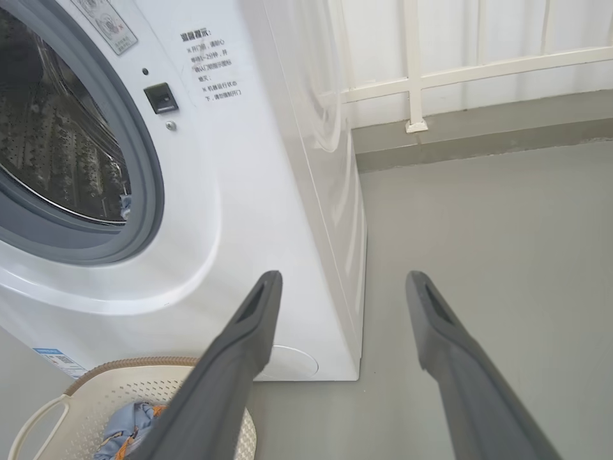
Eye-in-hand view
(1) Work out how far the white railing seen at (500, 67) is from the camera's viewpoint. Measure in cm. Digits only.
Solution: 85.2
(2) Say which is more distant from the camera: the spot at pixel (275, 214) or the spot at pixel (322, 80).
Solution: spot at pixel (322, 80)
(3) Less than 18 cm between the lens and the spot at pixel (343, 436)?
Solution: No
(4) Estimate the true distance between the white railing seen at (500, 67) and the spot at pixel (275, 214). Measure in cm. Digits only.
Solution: 93.7
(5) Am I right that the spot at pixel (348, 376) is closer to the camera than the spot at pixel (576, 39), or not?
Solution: Yes
